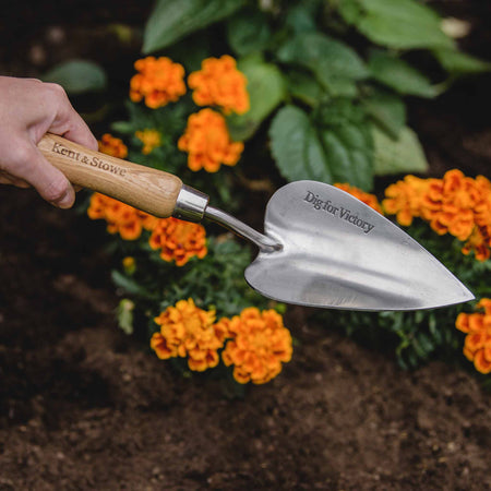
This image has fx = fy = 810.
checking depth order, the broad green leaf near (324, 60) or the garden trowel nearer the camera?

the garden trowel

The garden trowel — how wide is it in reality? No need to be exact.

0.08 m

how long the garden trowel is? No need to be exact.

0.30 m

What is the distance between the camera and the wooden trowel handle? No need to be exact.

0.50 m

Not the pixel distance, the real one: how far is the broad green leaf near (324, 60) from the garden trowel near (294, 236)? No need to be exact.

0.27 m

